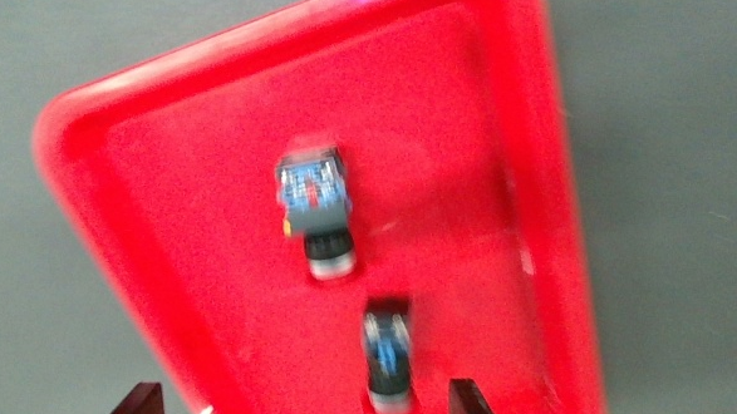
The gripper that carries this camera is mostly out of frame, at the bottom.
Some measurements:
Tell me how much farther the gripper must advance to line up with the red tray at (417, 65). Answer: 102 millimetres or so.
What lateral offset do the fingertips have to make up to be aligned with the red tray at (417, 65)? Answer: 51 millimetres right, approximately.
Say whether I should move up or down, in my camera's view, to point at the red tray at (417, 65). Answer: Up, in the camera frame.
